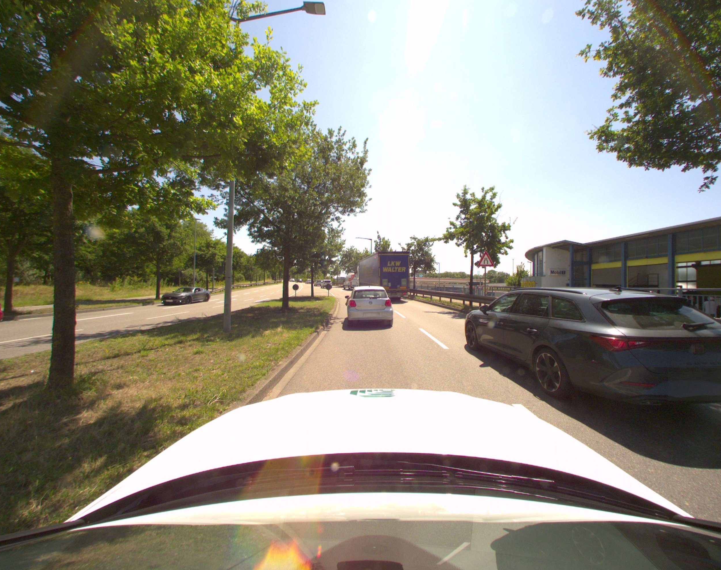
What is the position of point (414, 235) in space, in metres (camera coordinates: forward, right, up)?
(27.64, 5.48, 4.91)

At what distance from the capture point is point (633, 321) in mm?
3309

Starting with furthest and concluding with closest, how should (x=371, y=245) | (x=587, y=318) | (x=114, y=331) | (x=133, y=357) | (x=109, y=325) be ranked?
(x=371, y=245) → (x=109, y=325) → (x=114, y=331) → (x=133, y=357) → (x=587, y=318)

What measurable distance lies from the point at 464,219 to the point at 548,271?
16.7 m

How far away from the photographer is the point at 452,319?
37.9 ft

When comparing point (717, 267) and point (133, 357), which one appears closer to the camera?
point (133, 357)

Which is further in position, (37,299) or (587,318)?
(37,299)

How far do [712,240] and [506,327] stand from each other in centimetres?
2170

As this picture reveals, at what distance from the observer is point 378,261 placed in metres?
22.2

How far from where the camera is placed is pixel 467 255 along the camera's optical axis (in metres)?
17.5

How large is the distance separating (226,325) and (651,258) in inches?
1067

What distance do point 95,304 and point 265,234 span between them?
688 inches

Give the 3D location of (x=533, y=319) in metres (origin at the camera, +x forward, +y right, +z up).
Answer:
(4.17, 2.65, -0.52)

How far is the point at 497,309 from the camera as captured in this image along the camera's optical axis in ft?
18.1

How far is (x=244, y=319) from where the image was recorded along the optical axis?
1103cm

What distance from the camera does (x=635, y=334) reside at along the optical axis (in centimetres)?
275

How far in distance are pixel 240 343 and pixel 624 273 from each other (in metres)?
27.3

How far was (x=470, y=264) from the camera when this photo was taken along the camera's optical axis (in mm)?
15709

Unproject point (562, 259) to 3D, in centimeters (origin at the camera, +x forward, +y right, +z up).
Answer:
(2623, 1958, 242)

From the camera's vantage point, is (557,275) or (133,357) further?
(557,275)

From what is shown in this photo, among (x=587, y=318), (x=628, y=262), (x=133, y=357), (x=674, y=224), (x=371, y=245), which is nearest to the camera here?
(x=587, y=318)

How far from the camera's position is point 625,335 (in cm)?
284

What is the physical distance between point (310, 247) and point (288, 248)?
1.35 metres
